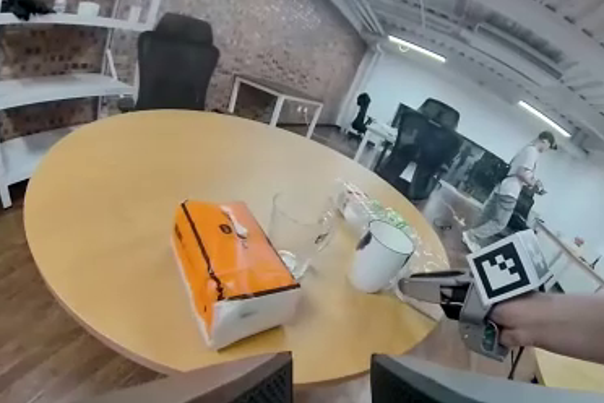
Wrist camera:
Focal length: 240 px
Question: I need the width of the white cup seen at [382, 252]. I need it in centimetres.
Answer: Roughly 7.1 centimetres.

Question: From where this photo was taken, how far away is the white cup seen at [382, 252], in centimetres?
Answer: Looks like 32.4 centimetres.

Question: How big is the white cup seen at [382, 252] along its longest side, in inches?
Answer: 4.2 inches end to end.

